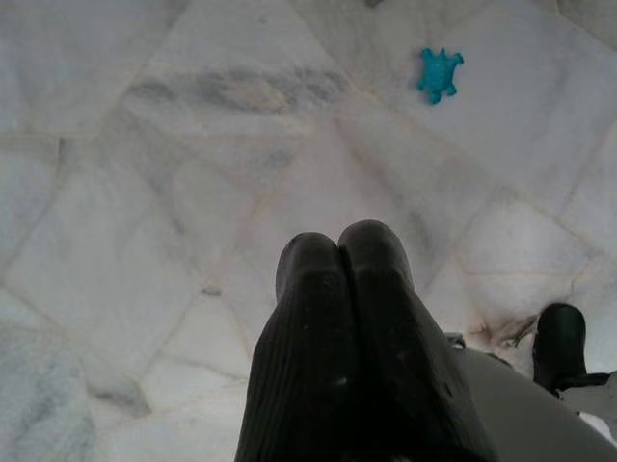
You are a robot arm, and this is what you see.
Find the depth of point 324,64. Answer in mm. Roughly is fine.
658
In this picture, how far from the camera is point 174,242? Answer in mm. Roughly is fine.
663
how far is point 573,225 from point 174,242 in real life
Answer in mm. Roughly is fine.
658
